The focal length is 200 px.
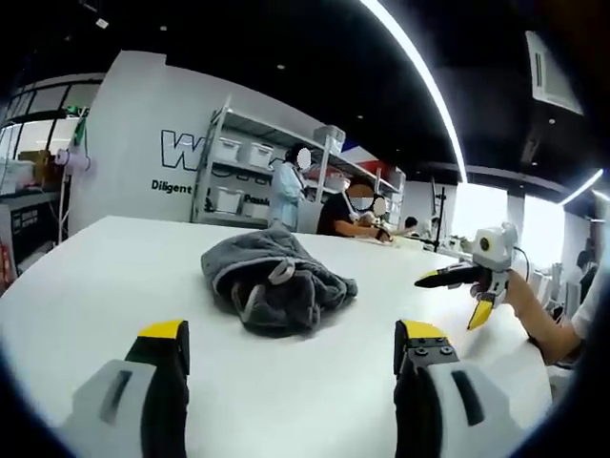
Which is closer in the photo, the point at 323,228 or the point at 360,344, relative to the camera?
the point at 360,344

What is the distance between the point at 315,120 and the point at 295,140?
1.221 metres

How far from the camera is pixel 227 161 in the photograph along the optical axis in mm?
1860

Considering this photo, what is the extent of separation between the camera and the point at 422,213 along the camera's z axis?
17.140ft

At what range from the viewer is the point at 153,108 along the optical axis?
159.8cm

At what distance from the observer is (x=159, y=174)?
1.923m

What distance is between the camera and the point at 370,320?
0.260 metres

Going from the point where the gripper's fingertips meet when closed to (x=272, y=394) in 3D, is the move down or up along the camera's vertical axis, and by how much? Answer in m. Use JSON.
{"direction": "down", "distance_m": 0.074}

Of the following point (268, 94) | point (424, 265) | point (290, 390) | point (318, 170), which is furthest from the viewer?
point (318, 170)

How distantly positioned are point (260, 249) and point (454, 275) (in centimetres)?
32.5

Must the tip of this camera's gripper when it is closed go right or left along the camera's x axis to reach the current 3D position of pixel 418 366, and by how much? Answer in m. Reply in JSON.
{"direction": "right", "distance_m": 0.049}

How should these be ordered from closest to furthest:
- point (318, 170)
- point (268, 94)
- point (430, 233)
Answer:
point (268, 94) < point (318, 170) < point (430, 233)

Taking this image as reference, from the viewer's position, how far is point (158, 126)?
5.698 feet

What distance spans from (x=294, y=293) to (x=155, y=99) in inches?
109.22

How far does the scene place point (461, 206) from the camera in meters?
4.516

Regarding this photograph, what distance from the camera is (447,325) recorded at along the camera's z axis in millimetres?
236

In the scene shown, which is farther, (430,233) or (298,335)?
(430,233)

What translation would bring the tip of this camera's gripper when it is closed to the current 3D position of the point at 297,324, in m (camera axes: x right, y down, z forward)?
(0.001, 0.066, 0.106)

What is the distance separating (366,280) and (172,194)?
8.006 feet

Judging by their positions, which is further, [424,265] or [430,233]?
[430,233]

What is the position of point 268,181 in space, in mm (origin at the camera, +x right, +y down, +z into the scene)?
(-465, -741, 2931)

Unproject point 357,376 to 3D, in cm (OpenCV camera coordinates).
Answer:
(5.4, 13.4, 14.4)

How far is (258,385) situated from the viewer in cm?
12.3

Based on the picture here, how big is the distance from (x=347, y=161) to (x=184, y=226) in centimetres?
292.1

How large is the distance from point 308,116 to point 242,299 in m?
3.721

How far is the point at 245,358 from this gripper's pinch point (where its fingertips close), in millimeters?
86

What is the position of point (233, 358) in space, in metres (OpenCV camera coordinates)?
(-0.060, 0.115, 0.148)
